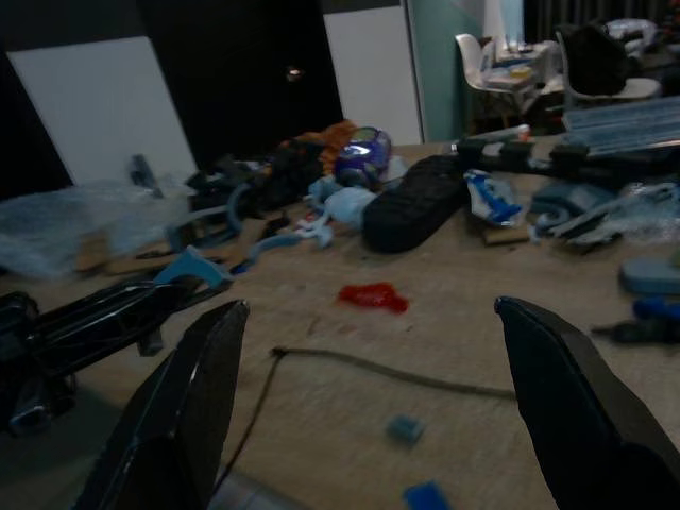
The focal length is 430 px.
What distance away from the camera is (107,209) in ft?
1.996

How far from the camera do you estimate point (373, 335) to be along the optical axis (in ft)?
1.059

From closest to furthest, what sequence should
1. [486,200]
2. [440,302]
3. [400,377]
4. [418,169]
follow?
[400,377] < [440,302] < [486,200] < [418,169]

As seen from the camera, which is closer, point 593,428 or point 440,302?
point 593,428

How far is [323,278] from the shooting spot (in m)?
0.421

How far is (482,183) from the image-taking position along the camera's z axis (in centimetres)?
47.3

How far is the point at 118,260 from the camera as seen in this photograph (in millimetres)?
568

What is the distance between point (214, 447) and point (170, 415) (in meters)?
0.018

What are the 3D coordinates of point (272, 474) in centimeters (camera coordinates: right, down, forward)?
(-3.6, 12.2, 23.7)

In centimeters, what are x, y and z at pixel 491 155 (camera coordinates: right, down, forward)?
(17.5, -10.9, 49.4)

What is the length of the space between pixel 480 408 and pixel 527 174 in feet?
1.120

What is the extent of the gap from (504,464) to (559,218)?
27.6 cm

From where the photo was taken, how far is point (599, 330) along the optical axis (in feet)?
0.887

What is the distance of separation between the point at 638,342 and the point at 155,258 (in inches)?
18.96

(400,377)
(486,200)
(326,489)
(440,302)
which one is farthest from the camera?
(486,200)

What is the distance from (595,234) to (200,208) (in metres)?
0.476

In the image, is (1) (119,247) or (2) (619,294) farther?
(1) (119,247)

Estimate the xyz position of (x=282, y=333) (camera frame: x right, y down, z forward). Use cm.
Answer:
(-4.6, 6.7, 35.3)

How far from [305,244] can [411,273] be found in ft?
0.500

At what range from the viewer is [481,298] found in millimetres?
332

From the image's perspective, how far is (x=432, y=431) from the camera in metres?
0.236

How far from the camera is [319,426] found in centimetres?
25.6
